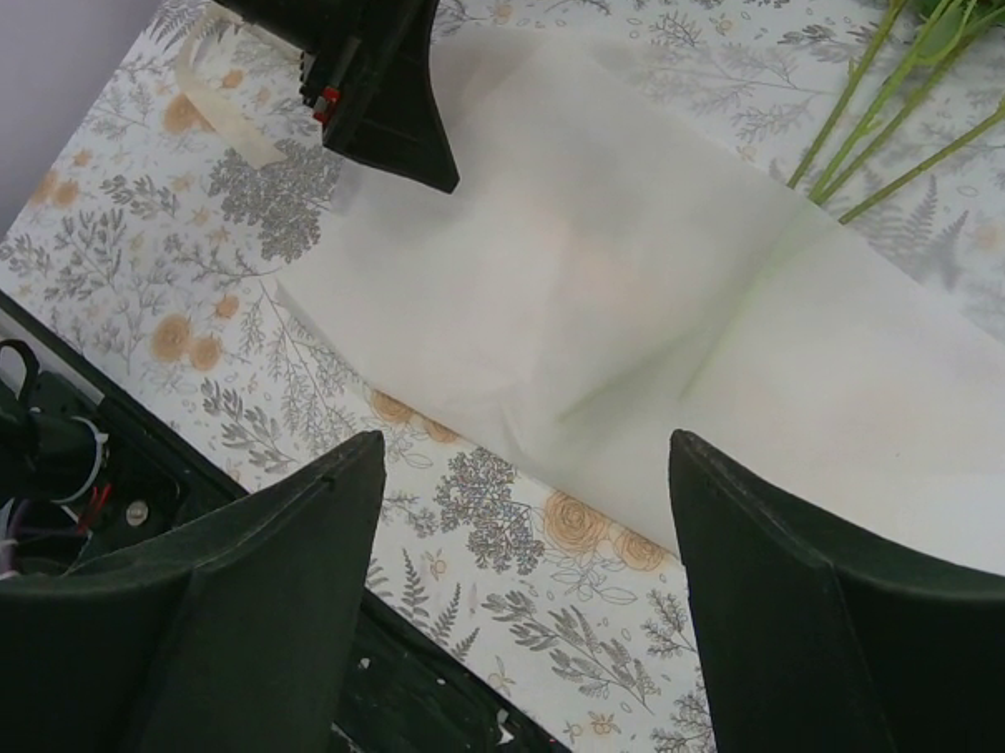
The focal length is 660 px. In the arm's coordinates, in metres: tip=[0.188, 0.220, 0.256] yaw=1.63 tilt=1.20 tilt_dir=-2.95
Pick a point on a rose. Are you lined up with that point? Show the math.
Rose: at (575, 527)
Spot straight below the gripper: (663, 517)
Gap right in the image ≈ -0.051 m
Gap up in the image ≈ -0.005 m
Image right, in the arm's axes = (cos(yaw), sin(yaw)) = (cos(1.63), sin(1.63)) = (-0.059, 0.998)
Image up, in the arm's axes = (-sin(yaw), cos(yaw)) = (-0.998, -0.059)
Move = gap right × image right + gap up × image up = -0.051 × (-0.059, 0.998) + (-0.005) × (-0.998, -0.059) = (0.008, -0.051) m
Goal = tip + move = (0.188, 0.220) + (0.008, -0.051) = (0.196, 0.169) m
Distance to move = √(0.008² + (-0.051)²) = 0.052 m
Lined up (within 0.02 m)? 0.052 ≥ 0.02, so no
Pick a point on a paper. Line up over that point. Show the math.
Paper: at (617, 288)
Spot straight below the gripper: (663, 517)
Gap right in the image ≈ -0.021 m
Gap up in the image ≈ 0.140 m
Image right, in the arm's axes = (cos(yaw), sin(yaw)) = (cos(1.63), sin(1.63)) = (-0.059, 0.998)
Image up, in the arm's axes = (-sin(yaw), cos(yaw)) = (-0.998, -0.059)
Move = gap right × image right + gap up × image up = -0.021 × (-0.059, 0.998) + 0.140 × (-0.998, -0.059) = (-0.138, -0.029) m
Goal = tip + move = (0.188, 0.220) + (-0.138, -0.029) = (0.050, 0.191) m
Distance to move = √((-0.138)² + (-0.029)²) = 0.141 m
Lined up before moving (within 0.02 m)? 0.141 ≥ 0.02, so no
